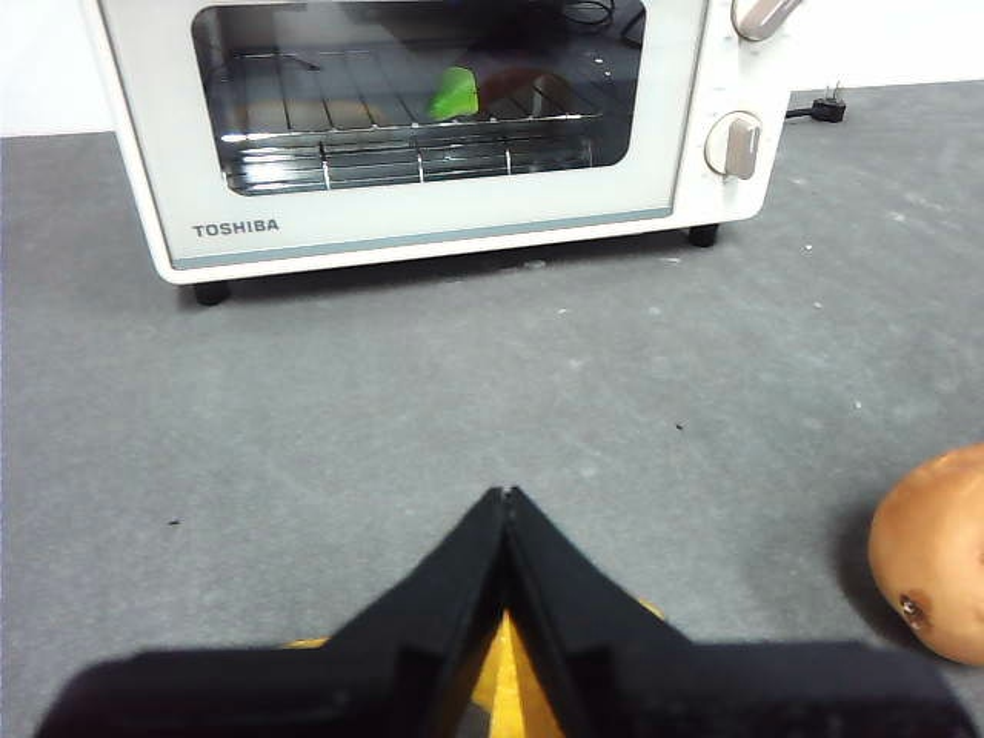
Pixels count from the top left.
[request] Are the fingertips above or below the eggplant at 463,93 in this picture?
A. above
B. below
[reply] B.
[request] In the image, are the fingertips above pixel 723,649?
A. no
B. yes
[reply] B.
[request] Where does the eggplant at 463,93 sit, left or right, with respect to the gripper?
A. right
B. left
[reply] B.
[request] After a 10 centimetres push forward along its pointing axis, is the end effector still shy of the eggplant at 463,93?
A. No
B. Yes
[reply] B.
